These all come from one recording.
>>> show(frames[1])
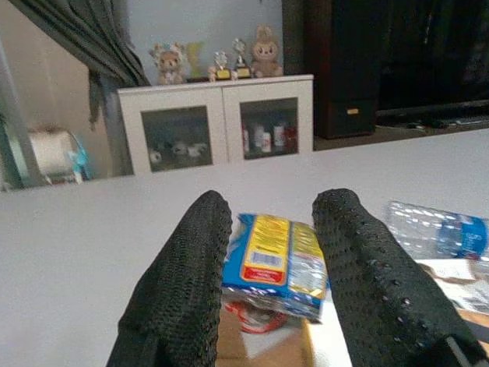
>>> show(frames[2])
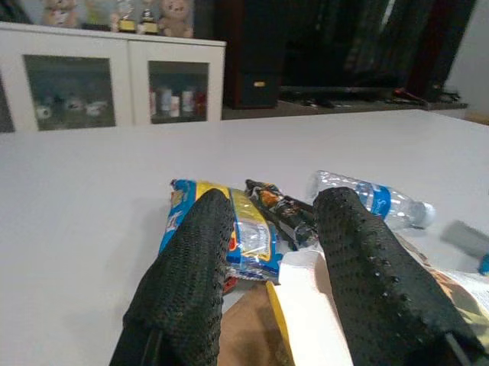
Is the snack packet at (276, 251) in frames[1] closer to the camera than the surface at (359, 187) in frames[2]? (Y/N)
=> Y
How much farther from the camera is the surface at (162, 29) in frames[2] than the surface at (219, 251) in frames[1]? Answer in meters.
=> 1.154
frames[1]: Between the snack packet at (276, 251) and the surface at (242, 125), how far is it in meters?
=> 0.909
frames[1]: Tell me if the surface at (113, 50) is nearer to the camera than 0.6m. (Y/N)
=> N
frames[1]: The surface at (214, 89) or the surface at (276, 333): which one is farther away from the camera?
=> surface at (214, 89)
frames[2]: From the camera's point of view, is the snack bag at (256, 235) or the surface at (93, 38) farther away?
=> surface at (93, 38)
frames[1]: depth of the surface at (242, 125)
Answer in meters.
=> 1.159
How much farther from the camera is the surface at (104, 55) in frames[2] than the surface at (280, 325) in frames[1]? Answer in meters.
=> 0.703
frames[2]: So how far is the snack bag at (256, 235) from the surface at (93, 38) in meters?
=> 0.924
